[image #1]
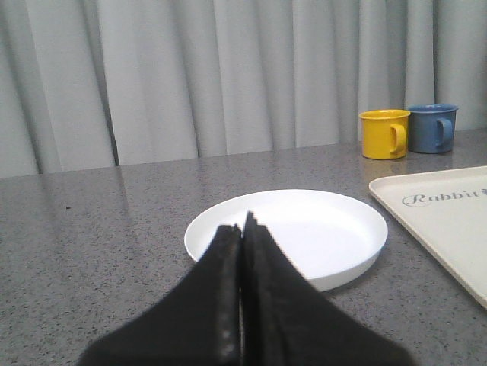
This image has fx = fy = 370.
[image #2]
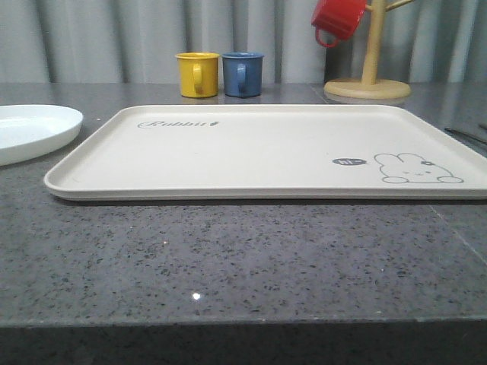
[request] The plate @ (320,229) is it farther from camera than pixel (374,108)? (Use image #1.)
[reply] no
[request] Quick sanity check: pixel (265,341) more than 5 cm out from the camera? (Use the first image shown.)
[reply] yes
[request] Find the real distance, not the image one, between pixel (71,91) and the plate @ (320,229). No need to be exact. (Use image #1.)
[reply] approx 52 cm
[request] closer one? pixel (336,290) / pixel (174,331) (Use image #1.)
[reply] That would be pixel (174,331).
